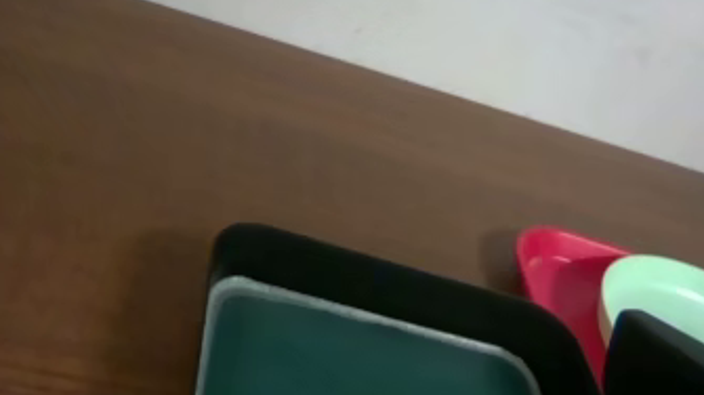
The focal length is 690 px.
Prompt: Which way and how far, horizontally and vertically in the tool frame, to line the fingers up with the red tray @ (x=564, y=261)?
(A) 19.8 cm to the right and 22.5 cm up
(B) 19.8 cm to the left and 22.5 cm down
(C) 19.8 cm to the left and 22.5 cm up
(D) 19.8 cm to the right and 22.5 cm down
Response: (D) 19.8 cm to the right and 22.5 cm down

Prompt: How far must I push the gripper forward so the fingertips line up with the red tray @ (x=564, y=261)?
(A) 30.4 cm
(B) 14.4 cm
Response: (A) 30.4 cm

